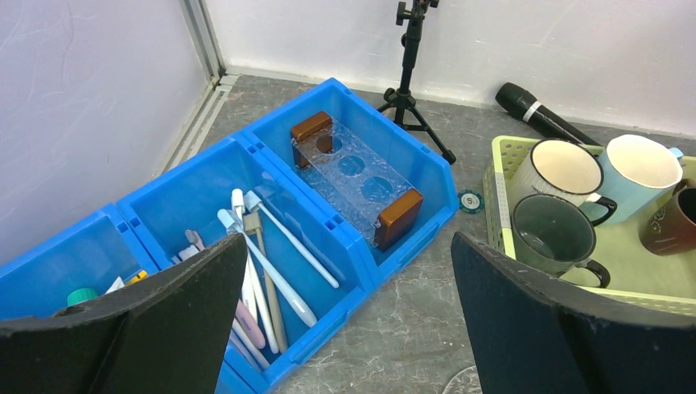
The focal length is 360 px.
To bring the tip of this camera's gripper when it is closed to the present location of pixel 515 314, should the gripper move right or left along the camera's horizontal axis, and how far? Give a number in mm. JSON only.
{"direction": "right", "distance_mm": 44}

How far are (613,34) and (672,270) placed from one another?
0.35m

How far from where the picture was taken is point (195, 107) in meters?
0.64

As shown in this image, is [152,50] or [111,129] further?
[152,50]

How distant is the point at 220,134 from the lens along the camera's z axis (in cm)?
57.0

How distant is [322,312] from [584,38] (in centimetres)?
55.4

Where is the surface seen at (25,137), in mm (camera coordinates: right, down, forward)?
(-339, -63, 362)

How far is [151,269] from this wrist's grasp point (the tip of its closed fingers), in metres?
0.26

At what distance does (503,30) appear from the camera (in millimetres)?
547

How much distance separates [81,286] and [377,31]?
54.0 centimetres

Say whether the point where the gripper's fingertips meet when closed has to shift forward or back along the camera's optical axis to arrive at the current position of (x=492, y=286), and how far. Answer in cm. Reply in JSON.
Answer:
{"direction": "back", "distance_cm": 4.3}

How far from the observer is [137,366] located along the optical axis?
0.237 feet

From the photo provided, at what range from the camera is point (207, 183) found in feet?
1.40

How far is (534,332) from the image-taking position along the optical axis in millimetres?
82

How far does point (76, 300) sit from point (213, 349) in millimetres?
371

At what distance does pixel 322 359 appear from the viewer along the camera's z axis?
39.1 cm

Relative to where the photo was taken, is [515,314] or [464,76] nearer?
[515,314]

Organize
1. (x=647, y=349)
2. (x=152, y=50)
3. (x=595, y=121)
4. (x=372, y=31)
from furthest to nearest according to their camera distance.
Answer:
(x=595, y=121)
(x=372, y=31)
(x=152, y=50)
(x=647, y=349)

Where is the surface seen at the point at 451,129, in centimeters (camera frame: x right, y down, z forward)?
(16.4, -11.6, 59.5)

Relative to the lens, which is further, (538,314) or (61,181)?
(61,181)

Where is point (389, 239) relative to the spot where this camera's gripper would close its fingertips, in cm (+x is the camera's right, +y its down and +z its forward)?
(4.6, 3.2, 28.7)

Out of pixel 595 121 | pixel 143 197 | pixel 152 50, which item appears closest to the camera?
pixel 143 197

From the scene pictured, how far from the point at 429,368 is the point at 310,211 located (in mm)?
219

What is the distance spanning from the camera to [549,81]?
0.60 metres

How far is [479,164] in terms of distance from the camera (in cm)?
55.4

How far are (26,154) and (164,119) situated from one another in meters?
0.23

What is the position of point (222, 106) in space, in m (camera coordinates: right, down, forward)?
(-0.226, -0.158, 0.607)
